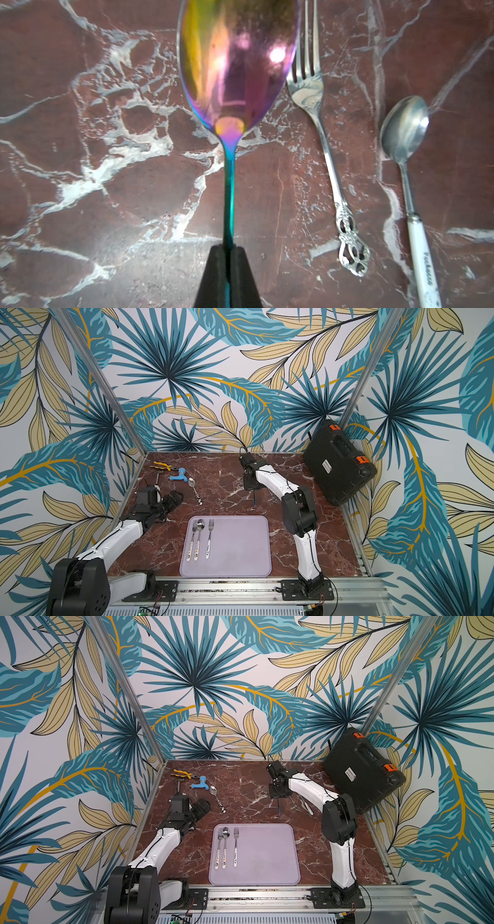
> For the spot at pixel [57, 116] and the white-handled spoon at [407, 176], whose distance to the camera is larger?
white-handled spoon at [407, 176]
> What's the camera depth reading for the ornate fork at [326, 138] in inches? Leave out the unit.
6.5
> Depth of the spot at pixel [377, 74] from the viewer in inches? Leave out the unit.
6.6
